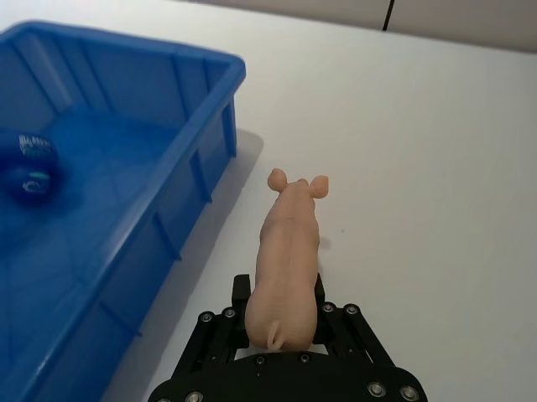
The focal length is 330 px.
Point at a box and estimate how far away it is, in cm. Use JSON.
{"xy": [220, 60], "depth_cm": 21.5}
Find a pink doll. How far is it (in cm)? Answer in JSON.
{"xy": [286, 246], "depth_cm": 15.1}
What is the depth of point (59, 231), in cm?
21.5
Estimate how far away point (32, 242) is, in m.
0.210
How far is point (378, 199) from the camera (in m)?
0.237
